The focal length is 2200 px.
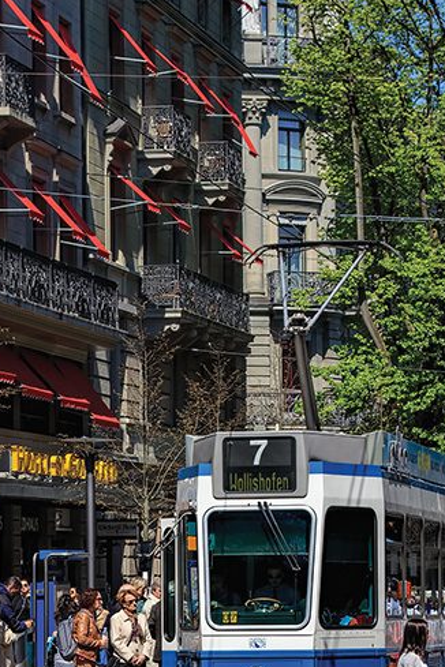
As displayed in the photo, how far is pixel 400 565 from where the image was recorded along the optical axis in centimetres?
2129

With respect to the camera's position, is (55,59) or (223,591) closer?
(223,591)

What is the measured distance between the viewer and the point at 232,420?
177 ft

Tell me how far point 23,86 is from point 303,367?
12.0 meters

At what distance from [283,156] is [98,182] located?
22660mm

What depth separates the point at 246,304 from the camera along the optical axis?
182 feet

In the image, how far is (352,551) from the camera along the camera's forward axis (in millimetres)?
20469

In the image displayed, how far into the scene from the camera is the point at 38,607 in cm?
3018

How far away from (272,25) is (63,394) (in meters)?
30.7

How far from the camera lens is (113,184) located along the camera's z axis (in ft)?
155

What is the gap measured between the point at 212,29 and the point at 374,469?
36.0m

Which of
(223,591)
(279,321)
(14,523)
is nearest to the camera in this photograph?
(223,591)

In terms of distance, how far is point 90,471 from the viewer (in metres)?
30.9

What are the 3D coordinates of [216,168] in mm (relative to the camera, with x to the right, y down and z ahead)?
(-150, -3983, 53026)

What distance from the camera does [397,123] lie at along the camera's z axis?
43.9 metres

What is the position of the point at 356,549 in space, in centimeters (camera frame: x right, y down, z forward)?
(125, 200, 2050)

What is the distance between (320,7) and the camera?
44414 mm

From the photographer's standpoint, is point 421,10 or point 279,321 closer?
point 421,10

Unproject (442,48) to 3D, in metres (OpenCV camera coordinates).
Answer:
(4.34, -5.61, 43.08)

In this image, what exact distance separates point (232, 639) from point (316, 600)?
84cm

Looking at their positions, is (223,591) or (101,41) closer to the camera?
(223,591)

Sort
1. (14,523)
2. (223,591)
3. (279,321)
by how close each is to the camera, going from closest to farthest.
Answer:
(223,591), (14,523), (279,321)

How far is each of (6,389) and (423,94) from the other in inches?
479
